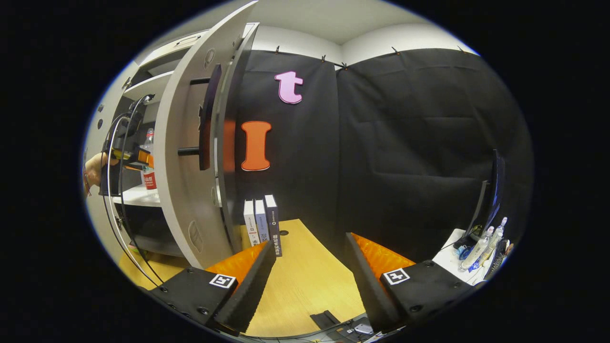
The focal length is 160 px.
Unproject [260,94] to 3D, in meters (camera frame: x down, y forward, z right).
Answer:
(-0.577, 0.798, -0.280)

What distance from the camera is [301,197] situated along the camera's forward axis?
3.385 ft

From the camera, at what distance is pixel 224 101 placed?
325mm

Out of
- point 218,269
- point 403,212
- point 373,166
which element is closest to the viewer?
point 218,269

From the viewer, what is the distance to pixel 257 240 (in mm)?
555

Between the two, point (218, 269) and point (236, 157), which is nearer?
point (218, 269)

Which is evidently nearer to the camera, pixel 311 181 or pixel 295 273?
pixel 295 273

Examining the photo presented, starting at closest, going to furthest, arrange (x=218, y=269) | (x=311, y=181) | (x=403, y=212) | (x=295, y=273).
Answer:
(x=218, y=269), (x=295, y=273), (x=403, y=212), (x=311, y=181)

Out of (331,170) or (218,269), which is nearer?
(218,269)

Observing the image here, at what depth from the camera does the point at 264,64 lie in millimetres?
763

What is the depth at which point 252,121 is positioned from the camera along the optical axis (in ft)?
2.606

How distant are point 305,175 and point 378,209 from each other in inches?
21.37

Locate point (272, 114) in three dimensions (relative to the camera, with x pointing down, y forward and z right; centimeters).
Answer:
(-42.9, 86.2, -20.4)

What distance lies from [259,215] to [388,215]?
74.3 cm

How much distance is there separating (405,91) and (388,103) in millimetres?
152

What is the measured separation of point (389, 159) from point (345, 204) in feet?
1.573

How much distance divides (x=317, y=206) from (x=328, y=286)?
2.286ft

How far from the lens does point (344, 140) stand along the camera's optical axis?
103.5cm

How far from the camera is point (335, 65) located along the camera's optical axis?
3.192ft

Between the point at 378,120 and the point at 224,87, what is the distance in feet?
2.816

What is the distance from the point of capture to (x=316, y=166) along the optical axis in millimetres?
1030

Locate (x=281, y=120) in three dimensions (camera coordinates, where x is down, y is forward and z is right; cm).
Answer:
(-39.0, 89.3, -15.3)

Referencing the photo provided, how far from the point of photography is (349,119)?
0.983 metres
